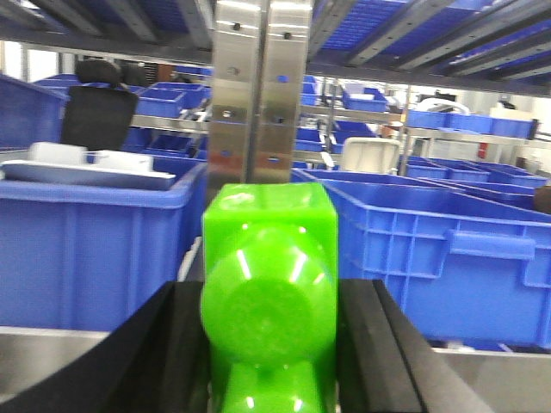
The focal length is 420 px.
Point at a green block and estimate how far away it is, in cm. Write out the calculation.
Position in the image: (269, 259)
Edge pixels: (201, 297), (337, 297)
Size in the image = 337 - 201 = 136 px
Physical size ≈ 3.0 cm
Depth = focal length · physical size / size in the image = 420 · 3.0 / 136 = 9.3 cm
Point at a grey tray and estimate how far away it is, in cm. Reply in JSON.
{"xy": [95, 175], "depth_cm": 46.3}
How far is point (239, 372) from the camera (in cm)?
9.0
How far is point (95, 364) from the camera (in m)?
0.076
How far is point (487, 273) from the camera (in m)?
0.513
